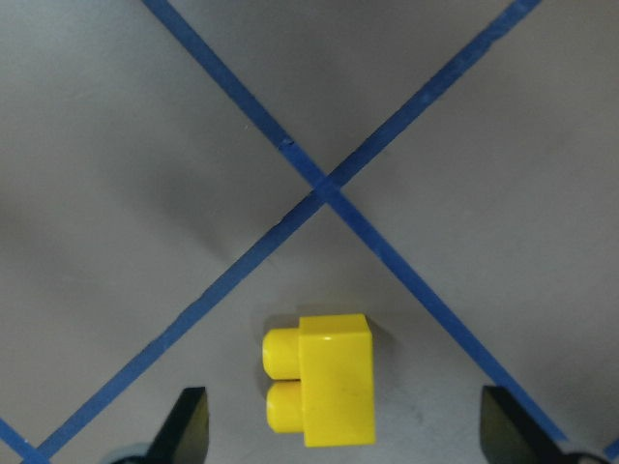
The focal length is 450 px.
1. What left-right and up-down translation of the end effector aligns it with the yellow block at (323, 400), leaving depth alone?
0.3 inches to the left and 1.5 inches down, roughly.
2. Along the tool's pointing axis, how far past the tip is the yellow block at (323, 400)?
Approximately 2.8 inches.
